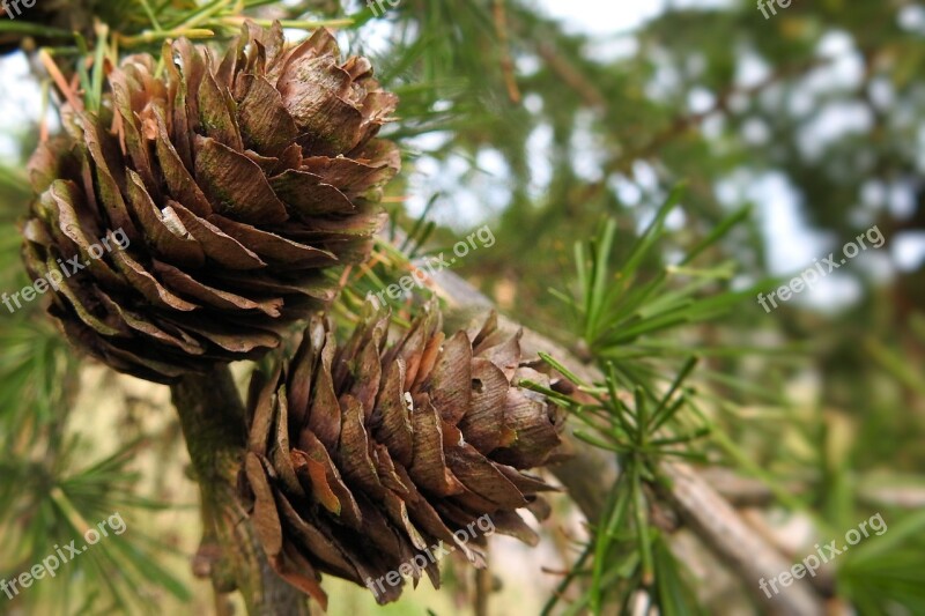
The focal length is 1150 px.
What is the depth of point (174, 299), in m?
0.083
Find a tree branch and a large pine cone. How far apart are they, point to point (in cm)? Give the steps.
Tree branch: pixel (676, 489), depth ≈ 11.7 cm
Large pine cone: pixel (211, 201), depth ≈ 8.5 cm
Offset in the image plane ≈ 4.8 cm
Depth offset = 11.7 − 8.5 = 3.2 cm
Total distance = √(offset in the image plane² + depth offset²) = √(4.8² + 3.2²) = 5.8 cm
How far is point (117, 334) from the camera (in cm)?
8.5
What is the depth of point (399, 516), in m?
0.082
